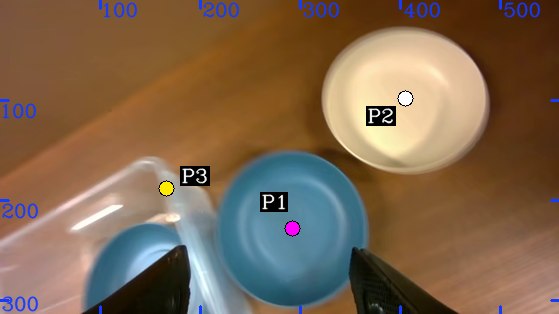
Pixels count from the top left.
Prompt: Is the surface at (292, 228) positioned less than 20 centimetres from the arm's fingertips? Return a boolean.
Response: false

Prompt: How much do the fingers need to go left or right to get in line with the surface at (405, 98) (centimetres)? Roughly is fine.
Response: right by 19 centimetres

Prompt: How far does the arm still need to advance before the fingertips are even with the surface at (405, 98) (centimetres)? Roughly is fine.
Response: 34 centimetres

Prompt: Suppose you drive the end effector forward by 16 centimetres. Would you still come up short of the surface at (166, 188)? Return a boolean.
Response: true

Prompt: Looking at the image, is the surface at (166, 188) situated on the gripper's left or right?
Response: left

